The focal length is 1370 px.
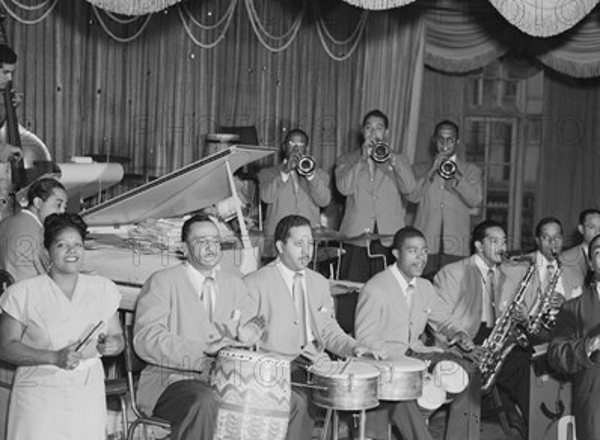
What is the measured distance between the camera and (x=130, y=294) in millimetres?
7322

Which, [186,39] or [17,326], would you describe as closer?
[17,326]

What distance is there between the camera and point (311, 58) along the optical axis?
1207cm

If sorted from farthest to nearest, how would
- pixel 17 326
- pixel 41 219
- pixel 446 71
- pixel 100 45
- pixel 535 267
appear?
1. pixel 446 71
2. pixel 100 45
3. pixel 535 267
4. pixel 41 219
5. pixel 17 326

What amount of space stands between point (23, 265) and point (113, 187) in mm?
3686

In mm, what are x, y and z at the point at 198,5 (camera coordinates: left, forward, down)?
(836, 11248, -1766)

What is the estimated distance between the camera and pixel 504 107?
14088 millimetres

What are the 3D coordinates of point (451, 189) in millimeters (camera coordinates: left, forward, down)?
(-1124, 10195, -229)

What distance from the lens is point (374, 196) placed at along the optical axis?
32.8 feet

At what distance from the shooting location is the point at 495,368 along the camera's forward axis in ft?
25.4

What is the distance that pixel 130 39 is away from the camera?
35.4 feet

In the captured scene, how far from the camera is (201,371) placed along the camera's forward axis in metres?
6.18

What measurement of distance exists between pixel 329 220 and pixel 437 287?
3.63 m

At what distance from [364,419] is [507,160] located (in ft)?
26.9

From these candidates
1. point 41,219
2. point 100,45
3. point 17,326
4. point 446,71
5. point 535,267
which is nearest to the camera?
point 17,326

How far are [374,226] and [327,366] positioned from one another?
3807mm

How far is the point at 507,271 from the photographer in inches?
337

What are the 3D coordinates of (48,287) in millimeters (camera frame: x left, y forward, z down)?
(1061, 5790, 284)

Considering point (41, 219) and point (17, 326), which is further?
point (41, 219)

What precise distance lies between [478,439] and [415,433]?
68cm

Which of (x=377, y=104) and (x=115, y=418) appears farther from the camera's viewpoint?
(x=377, y=104)

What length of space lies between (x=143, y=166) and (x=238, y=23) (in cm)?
156

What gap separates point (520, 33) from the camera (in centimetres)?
1227
